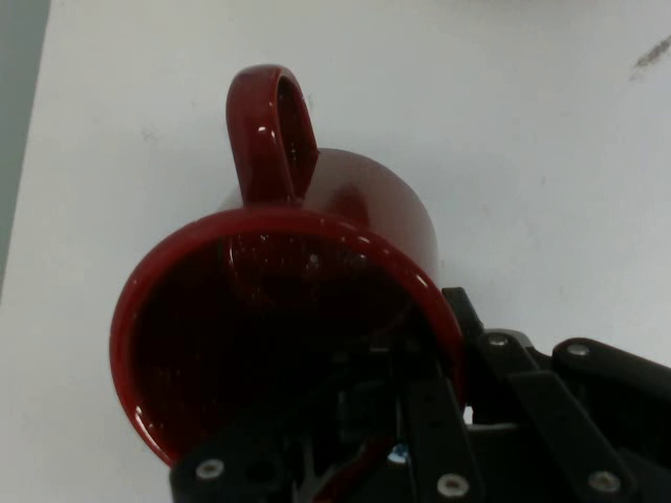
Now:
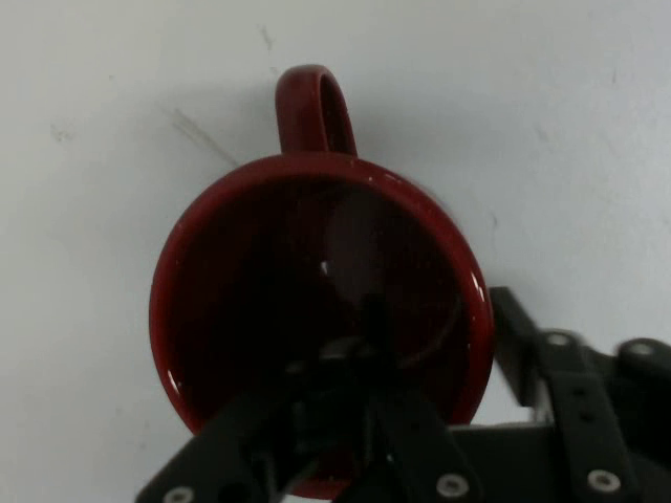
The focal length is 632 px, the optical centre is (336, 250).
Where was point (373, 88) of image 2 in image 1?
[378, 147]
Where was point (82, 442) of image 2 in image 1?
[105, 358]
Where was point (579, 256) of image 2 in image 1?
[495, 296]
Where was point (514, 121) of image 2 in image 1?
[469, 191]
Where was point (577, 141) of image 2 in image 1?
[509, 215]
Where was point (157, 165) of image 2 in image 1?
[215, 166]
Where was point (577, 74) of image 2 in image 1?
[518, 169]
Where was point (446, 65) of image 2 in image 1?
[430, 142]
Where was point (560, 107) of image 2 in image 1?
[502, 189]
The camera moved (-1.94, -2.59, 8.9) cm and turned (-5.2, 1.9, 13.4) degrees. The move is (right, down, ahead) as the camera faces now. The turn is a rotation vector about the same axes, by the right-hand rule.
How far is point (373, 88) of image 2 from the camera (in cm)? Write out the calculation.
Match in image 1: (378, 147)
Lens distortion: small
Corrected for the turn = (378, 147) rotated by (5.2, -1.9, -13.4) degrees = (326, 83)
Shift in x = 326 - 373 = -47 px
Pixels from centre = 326 - 336 = -10 px
Depth = (focal length * move right - pixels from centre * move ahead) / shift = (632 * (-1.94) - (-10) * 8.9) / (-47) = (-1226.08 - (-89)) / (-47) = -1137.08 / (-47) = 24.2 cm
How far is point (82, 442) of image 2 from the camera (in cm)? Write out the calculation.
Match in image 1: (105, 358)
Lens distortion: small
Corrected for the turn = (105, 358) rotated by (5.2, -1.9, -13.4) degrees = (110, 354)
Shift in y = 354 - 442 = -88 px
Pixels from centre = 354 - 250 = 104 px
Depth = (focal length * move down - pixels from centre * move ahead) / shift = (632 * (-2.59) - 104 * 8.9) / (-88) = (-1636.88 - 925.6) / (-88) = -2562.48 / (-88) = 29.1 cm
